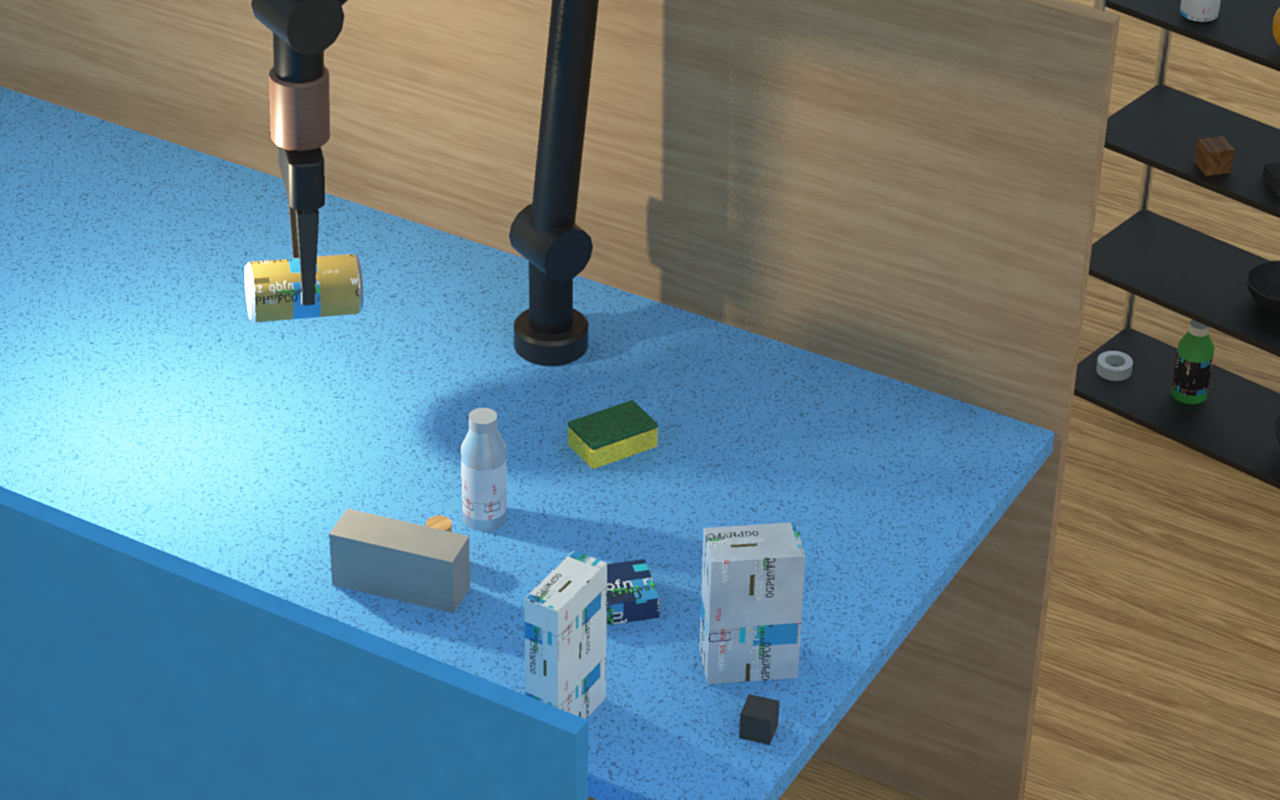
Which is further into the scene, the block located at (400,560) or the surface at (357,30)?
=> surface at (357,30)
Which is further into the scene, the box located at (751,602) or the surface at (549,295)?
=> surface at (549,295)
Which is further into the scene, the surface at (239,233) or the surface at (358,533)?
=> surface at (239,233)
Is the camera more than 20 ft away from the bottle located at (484,473)? Return a boolean.
=> False
If I drew a straight line from the block located at (400,560) to the surface at (357,30), how long would it be in feet?
=> 3
Say the depth of the surface at (1022,230). Give it in feet.
=> 11
